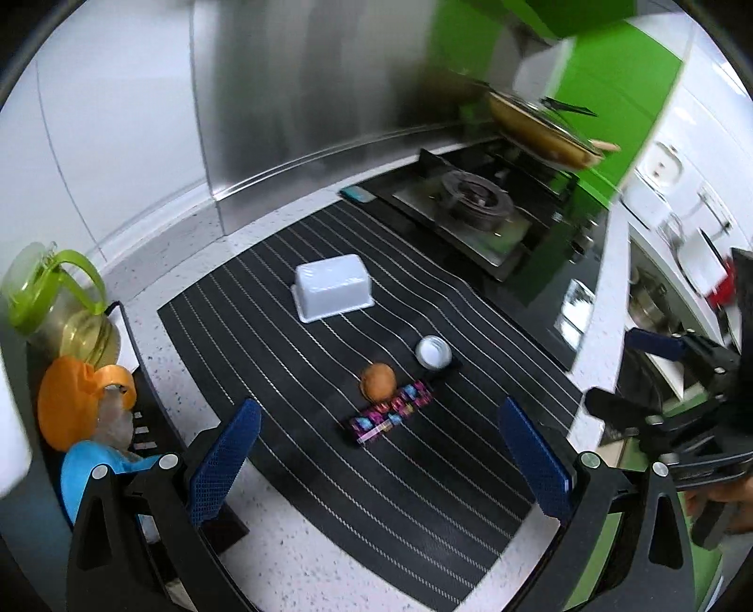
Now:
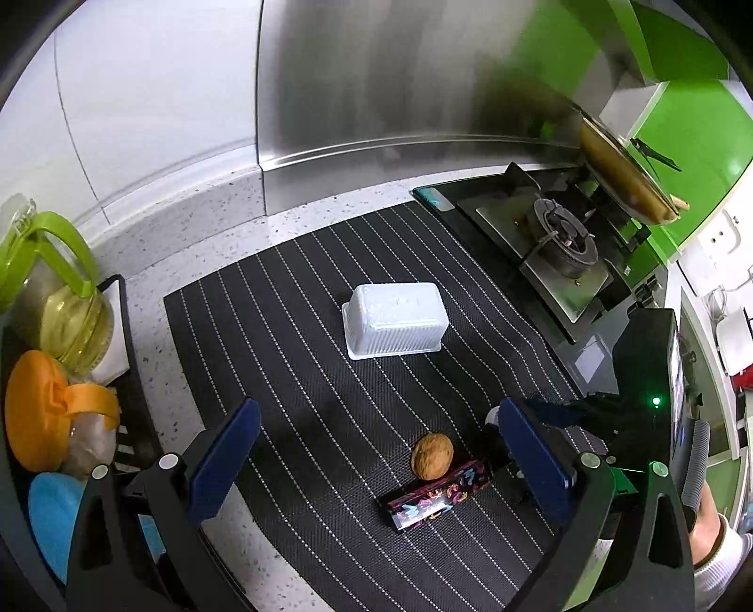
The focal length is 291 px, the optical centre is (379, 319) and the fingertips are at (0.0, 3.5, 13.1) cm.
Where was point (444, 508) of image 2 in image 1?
[394, 420]
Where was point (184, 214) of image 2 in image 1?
[162, 245]
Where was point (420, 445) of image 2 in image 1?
[364, 373]
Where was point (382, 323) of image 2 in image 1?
[318, 287]
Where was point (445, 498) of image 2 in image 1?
[392, 411]
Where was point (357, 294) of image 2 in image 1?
[298, 273]
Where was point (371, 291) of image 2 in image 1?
[307, 268]
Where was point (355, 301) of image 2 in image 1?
[297, 278]
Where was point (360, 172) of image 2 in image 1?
[295, 186]
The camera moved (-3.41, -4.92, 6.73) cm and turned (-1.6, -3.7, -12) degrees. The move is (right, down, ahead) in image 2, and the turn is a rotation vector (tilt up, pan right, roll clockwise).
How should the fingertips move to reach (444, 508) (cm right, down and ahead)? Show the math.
Same point in image 1: (394, 420)
Lens distortion: too large to triangulate
Estimated depth: about 16.2 cm
Right of the camera: about 4.4 cm
Down from the camera: about 12.7 cm
Offset = (right, down, depth) - fingertips = (4.4, 12.7, 16.2) - (0.0, 3.5, 13.1) = (4.4, 9.2, 3.1) cm
Between the fingers? no
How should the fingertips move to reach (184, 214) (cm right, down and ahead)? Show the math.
Same point in image 1: (162, 245)
Lens distortion: too large to triangulate
Estimated depth: about 20.8 cm
Right of the camera: about -17.8 cm
Down from the camera: about -9.6 cm
Offset = (right, down, depth) - fingertips = (-17.8, -9.6, 20.8) - (0.0, 3.5, 13.1) = (-17.8, -13.1, 7.7) cm
Between the fingers? no
